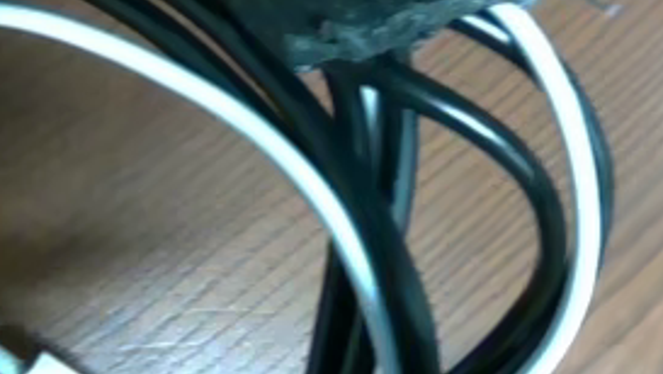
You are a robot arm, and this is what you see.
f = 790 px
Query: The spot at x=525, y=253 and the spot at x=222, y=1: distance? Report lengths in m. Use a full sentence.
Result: A string stretched from the spot at x=525, y=253 to the spot at x=222, y=1 would measure 0.150 m.
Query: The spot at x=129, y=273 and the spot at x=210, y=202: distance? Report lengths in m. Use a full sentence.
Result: A string stretched from the spot at x=129, y=273 to the spot at x=210, y=202 would measure 0.024 m.
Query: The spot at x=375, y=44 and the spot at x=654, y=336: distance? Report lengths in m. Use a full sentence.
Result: A string stretched from the spot at x=375, y=44 to the spot at x=654, y=336 would measure 0.191 m.
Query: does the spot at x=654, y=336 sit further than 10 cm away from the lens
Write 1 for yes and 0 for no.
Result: 1
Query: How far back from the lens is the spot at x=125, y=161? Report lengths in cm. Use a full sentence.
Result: The range from the camera to the spot at x=125, y=161 is 17.8 cm.
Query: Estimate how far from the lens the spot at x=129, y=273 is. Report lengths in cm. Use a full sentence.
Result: Looking through the camera, the spot at x=129, y=273 is about 17.7 cm away.
